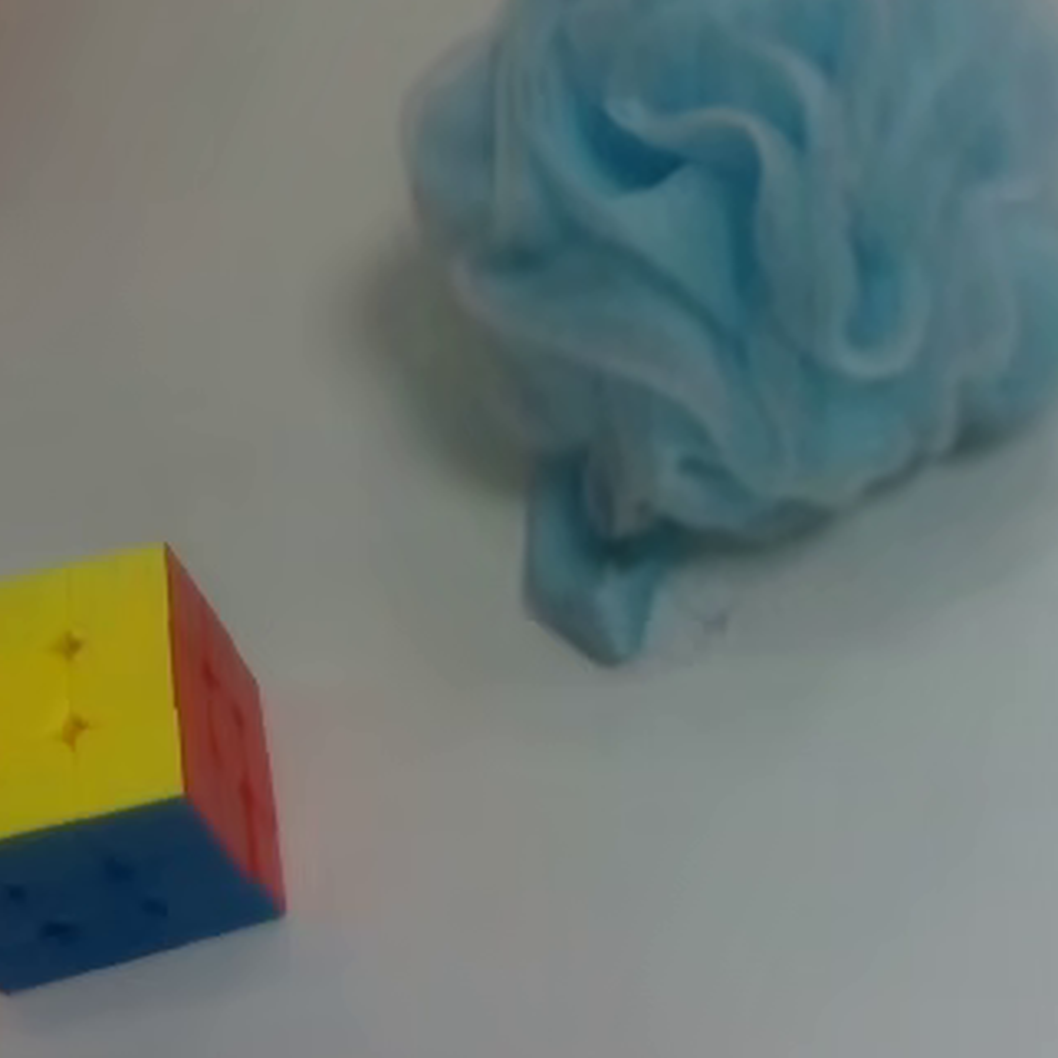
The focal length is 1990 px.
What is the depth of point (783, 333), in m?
0.313
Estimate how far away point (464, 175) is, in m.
0.322
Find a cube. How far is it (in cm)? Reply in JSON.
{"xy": [60, 757], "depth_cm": 28.5}
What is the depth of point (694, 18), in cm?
29.8
